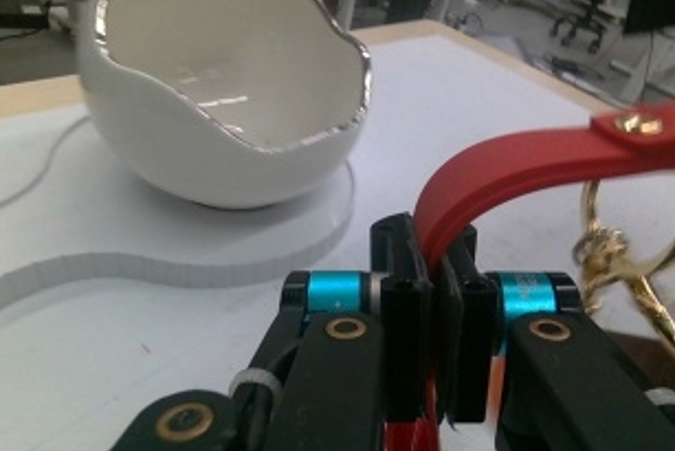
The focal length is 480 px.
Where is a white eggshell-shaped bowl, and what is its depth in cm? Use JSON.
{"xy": [225, 75], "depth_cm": 28.7}
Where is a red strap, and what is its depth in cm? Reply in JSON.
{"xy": [574, 161], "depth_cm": 8.8}
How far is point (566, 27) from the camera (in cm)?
342.4
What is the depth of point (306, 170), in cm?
22.6
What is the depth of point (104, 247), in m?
0.22
